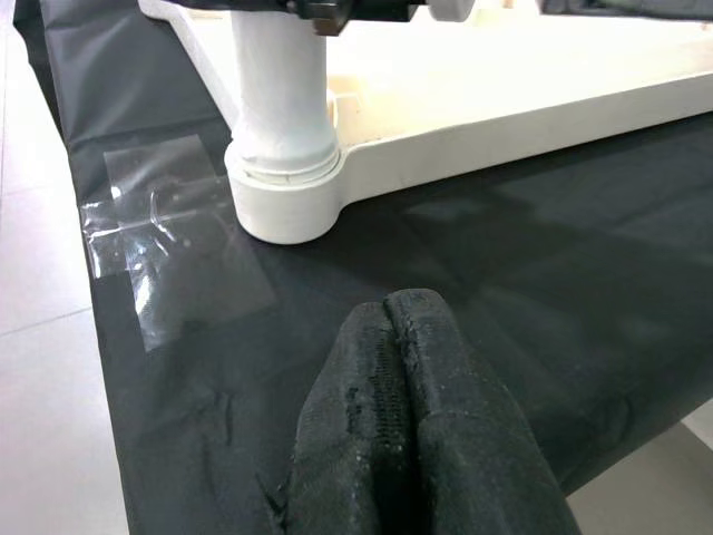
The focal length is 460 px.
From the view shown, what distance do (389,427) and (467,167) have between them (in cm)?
23.0

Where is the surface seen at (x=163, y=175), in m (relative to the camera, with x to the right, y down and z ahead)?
(-0.113, -0.054, 0.252)

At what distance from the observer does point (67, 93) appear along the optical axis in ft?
1.027

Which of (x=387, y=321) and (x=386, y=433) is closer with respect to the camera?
(x=386, y=433)

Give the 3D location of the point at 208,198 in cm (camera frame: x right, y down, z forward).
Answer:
(-8.3, -3.9, 24.0)

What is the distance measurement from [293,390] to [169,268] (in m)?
0.086

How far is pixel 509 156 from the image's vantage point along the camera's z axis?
278mm

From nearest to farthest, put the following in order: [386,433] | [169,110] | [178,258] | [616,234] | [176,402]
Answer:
[386,433]
[176,402]
[178,258]
[616,234]
[169,110]

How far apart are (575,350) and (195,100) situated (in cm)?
28.6

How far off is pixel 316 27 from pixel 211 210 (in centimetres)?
12.0

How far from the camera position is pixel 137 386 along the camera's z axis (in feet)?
0.557

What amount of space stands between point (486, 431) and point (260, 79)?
159mm

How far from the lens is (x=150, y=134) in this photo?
0.279 metres

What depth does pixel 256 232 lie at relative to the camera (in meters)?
0.220

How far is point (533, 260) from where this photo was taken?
0.749 ft

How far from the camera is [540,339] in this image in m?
0.194

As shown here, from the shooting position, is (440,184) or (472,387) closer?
(472,387)

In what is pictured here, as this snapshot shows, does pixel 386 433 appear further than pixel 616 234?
No

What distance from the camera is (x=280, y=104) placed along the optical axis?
0.180 metres

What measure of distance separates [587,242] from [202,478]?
0.702 feet

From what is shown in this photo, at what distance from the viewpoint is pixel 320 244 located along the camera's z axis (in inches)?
8.82

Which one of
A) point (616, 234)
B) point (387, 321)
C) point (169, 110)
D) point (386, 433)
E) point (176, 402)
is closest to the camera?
point (386, 433)

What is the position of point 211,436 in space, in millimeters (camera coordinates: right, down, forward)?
(-53, 57, 156)
